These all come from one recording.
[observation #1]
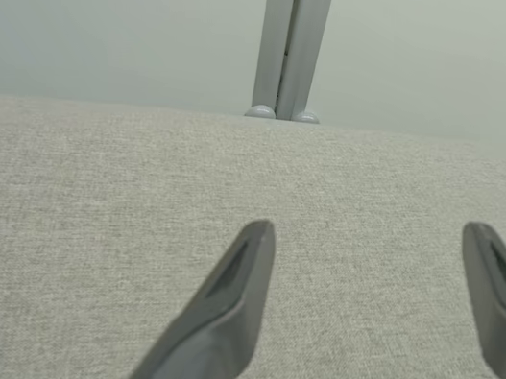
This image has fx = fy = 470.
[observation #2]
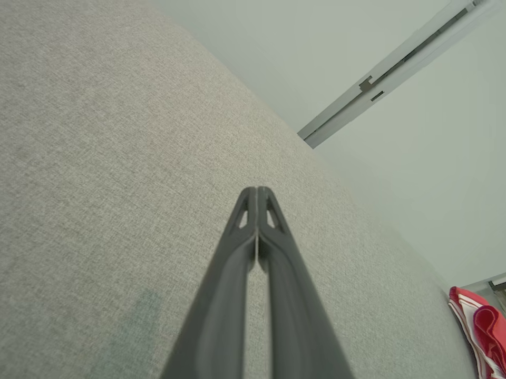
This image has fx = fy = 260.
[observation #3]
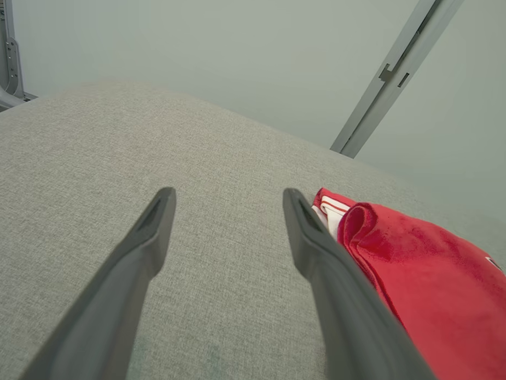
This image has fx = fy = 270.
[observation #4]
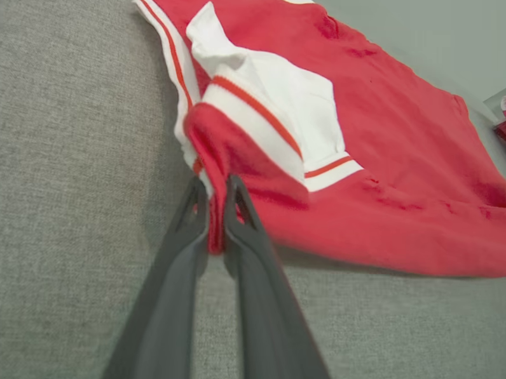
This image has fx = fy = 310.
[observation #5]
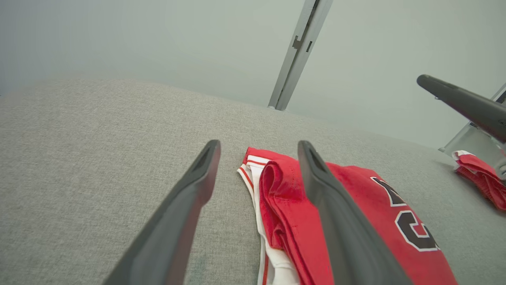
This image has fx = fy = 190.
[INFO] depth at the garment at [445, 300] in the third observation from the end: 22.2 cm
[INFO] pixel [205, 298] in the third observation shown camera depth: 18.2 cm
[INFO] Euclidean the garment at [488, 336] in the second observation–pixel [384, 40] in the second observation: 63.0 cm
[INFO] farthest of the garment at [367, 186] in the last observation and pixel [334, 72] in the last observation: pixel [334, 72] in the last observation
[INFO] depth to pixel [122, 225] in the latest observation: 16.1 cm
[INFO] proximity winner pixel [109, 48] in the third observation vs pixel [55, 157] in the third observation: pixel [55, 157] in the third observation
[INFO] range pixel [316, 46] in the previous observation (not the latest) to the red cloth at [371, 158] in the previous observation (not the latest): 11.4 cm
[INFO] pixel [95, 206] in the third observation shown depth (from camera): 20.0 cm
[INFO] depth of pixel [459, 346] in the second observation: 42.1 cm
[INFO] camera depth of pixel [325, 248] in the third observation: 7.9 cm
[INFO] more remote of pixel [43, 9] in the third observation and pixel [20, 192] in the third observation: pixel [43, 9] in the third observation
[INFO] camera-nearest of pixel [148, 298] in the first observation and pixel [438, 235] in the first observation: pixel [148, 298] in the first observation
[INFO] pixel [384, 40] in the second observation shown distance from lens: 58.0 cm
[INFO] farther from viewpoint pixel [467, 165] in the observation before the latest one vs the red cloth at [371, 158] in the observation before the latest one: pixel [467, 165] in the observation before the latest one
